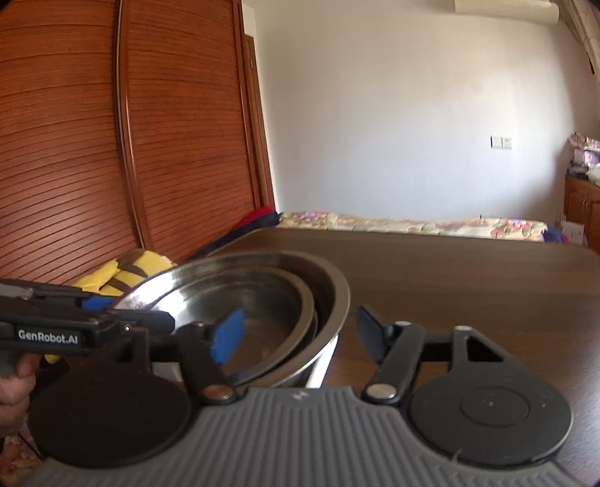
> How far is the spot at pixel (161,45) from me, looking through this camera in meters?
0.78 m
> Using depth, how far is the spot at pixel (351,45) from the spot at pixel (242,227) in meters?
1.73 m
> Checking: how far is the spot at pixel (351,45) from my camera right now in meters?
1.77 m
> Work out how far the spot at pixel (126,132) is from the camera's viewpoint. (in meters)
0.75 m
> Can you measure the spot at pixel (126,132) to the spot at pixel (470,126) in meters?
2.08 m
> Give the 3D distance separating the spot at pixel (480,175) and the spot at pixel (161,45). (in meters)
2.12 m
